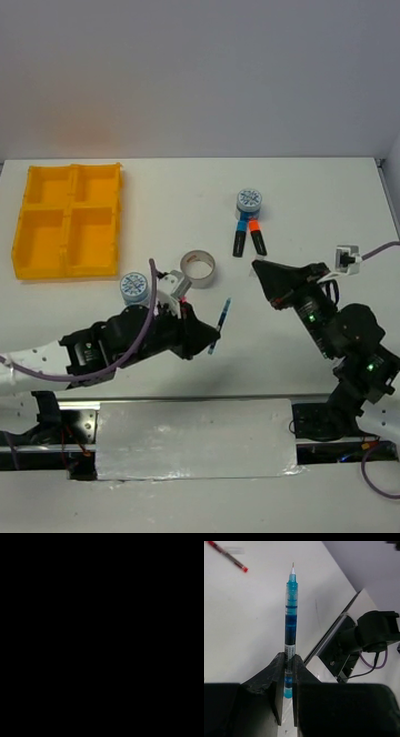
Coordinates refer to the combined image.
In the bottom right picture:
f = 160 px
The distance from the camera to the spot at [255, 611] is 327 millimetres.
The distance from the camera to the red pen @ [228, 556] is 320 millimetres.
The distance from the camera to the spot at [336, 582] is 539 millimetres.
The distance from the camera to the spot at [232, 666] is 269 millimetres.
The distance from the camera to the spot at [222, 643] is 271 millimetres.
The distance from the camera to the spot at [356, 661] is 484 millimetres.
